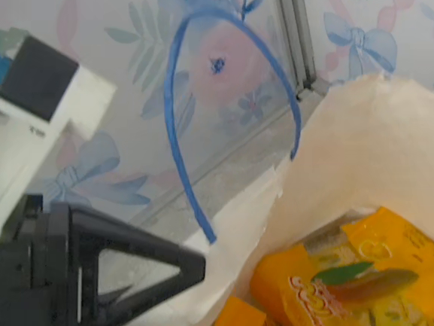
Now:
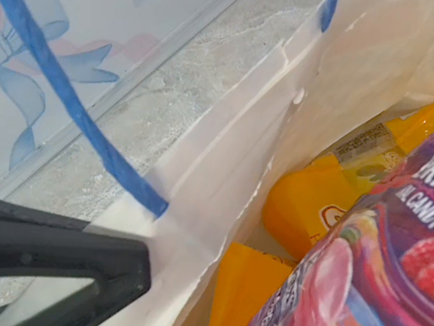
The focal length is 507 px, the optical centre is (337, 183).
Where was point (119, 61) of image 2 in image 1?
[152, 188]
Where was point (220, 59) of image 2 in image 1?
[228, 187]
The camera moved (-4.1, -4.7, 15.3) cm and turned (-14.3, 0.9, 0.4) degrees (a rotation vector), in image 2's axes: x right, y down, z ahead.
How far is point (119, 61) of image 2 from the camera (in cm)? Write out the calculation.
In image 1: (152, 188)
Lens distortion: small, but non-square pixels can throw off triangulation
Depth ≈ 58.7 cm
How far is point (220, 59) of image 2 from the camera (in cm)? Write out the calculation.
In image 1: (228, 187)
Lens distortion: small, but non-square pixels can throw off triangulation
Depth ≈ 53.8 cm
